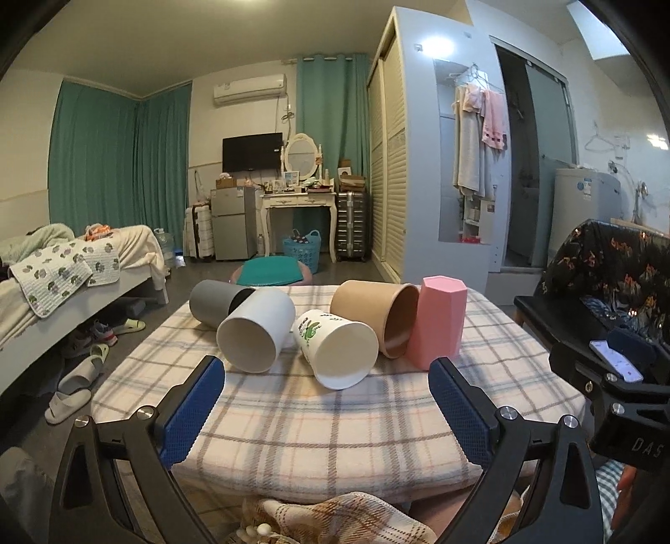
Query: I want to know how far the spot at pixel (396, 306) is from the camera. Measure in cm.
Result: 32.5
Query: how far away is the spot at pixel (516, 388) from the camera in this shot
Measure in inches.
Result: 8.2
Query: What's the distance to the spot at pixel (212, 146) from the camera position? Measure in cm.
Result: 259.4
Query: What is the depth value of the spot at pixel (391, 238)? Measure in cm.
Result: 186.8
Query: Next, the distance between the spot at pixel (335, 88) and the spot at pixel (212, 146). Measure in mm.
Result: 1617
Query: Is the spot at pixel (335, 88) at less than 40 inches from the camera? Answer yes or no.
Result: no
